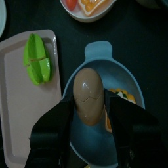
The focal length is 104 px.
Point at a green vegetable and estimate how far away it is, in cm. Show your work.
Pixel: (39, 58)
Opposite edges: (24, 63), (46, 55)
Size in pixels = √((46 - 24)² + (63 - 55)²) = 23 px
Real size ≈ 4.1 cm
Distance from the camera = focal length × real size / size in pixels = 104 × 4.1 / 23 = 18.5 cm
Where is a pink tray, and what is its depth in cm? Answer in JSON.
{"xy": [26, 98], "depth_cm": 22.6}
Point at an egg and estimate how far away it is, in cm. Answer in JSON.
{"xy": [87, 97], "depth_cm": 11.5}
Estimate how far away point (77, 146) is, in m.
0.164
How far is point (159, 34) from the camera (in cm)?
17.5
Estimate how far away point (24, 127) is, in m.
0.227
